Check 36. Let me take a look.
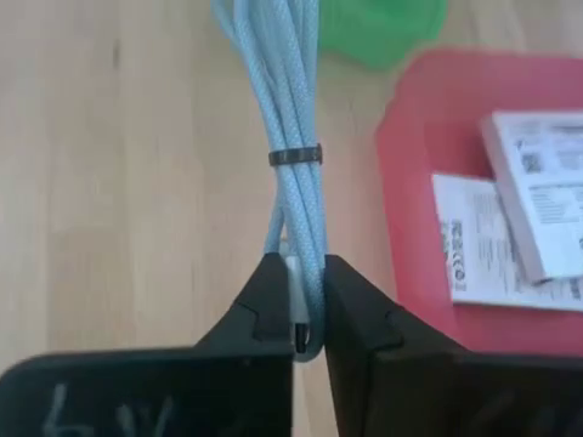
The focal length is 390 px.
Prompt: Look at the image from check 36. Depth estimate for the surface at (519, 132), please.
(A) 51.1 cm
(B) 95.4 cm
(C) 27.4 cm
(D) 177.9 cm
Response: C

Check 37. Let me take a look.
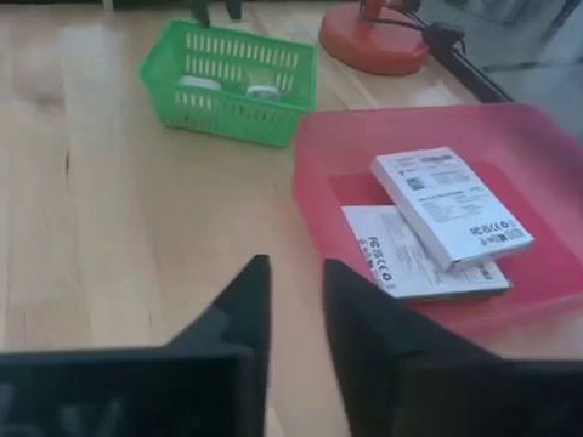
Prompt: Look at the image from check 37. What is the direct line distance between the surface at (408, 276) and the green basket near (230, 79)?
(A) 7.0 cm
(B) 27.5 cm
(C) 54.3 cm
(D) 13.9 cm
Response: B

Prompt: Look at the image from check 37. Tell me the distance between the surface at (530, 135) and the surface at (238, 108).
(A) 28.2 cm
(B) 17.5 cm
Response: A

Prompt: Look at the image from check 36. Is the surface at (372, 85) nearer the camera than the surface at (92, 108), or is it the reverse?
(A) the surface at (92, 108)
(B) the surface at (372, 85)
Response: A

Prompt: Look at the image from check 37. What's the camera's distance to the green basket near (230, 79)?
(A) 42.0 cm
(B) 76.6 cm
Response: A

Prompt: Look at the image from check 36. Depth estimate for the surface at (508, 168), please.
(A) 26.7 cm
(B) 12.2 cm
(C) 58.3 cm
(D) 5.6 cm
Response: A

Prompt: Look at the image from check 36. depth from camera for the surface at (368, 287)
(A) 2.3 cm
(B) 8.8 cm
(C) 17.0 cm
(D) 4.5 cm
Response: B

